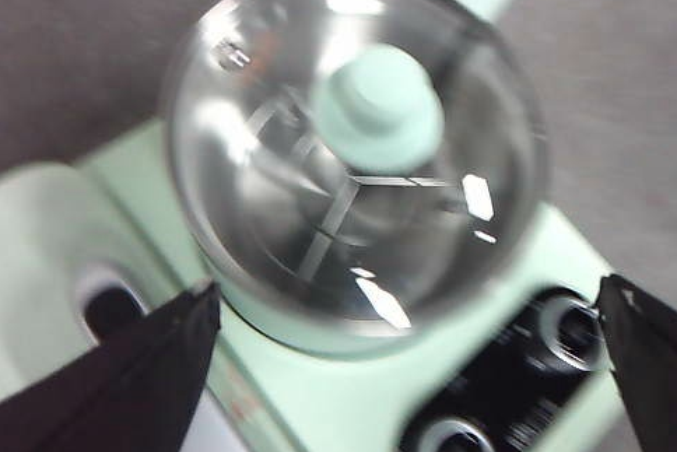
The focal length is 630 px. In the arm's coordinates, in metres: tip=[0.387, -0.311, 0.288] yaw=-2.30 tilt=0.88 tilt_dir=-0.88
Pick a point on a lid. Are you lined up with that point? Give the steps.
Lid: at (360, 146)
Where the gripper would land, going straight down: (341, 414)
Gap right in the image ≈ -0.005 m (as if seen from straight overhead; perspective puts the point's pixel right of the landing spot)
Gap up in the image ≈ 0.079 m
Image right, in the arm's axes = (cos(yaw), sin(yaw)) = (cos(-2.30), sin(-2.30)) = (-0.666, -0.746)
Image up, in the arm's axes = (-sin(yaw), cos(yaw)) = (0.746, -0.666)
Move = gap right · image right + gap up · image up = -0.005 · (-0.666, -0.746) + 0.079 · (0.746, -0.666) = (0.062, -0.049) m
New position = tip + move = (0.387, -0.311) + (0.062, -0.049) = (0.449, -0.360) m
Distance to move = √(0.062² + (-0.049)²) = 0.079 m
Lined up (within 0.02 m)? 0.079 ≥ 0.02, so no
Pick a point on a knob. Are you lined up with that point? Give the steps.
Knob: at (375, 105)
Where the gripper would land, going straight down: (341, 414)
Gap right in the image ≈ -0.002 m
Gap up in the image ≈ 0.084 m
Image right, in the arm's axes = (cos(yaw), sin(yaw)) = (cos(-2.30), sin(-2.30)) = (-0.666, -0.746)
Image up, in the arm's axes = (-sin(yaw), cos(yaw)) = (0.746, -0.666)
Move = gap right · image right + gap up · image up = -0.002 · (-0.666, -0.746) + 0.084 · (0.746, -0.666) = (0.064, -0.054) m
New position = tip + move = (0.387, -0.311) + (0.064, -0.054) = (0.451, -0.365) m
Distance to move = √(0.064² + (-0.054)²) = 0.084 m
Lined up (within 0.02 m)? 0.084 ≥ 0.02, so no
